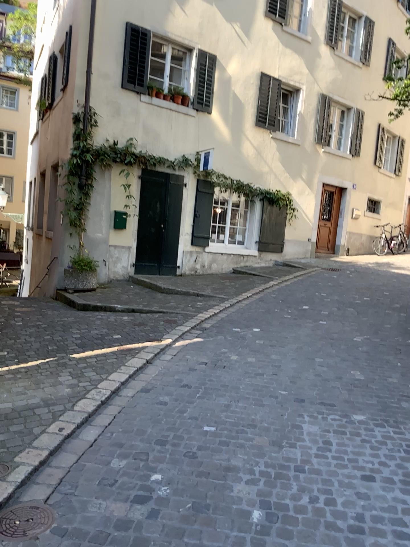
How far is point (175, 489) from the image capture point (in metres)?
2.51

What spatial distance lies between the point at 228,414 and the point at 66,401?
1272mm

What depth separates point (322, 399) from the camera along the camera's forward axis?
3.89m

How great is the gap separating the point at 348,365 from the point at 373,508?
8.23ft

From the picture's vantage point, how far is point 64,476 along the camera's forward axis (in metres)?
2.58

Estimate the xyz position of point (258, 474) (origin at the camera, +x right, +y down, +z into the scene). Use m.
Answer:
(0.31, 1.21, 2.70)

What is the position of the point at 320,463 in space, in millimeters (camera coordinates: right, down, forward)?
(724, 1214, 2854)

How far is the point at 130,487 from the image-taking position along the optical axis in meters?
2.52

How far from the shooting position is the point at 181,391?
3.94m

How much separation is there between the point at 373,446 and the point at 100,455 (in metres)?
1.84

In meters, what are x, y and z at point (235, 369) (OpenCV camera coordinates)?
(0.29, 0.99, 4.55)

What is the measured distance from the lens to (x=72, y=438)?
301 centimetres

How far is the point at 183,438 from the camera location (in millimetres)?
3107

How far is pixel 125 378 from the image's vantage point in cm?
414

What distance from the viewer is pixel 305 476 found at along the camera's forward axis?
2701mm
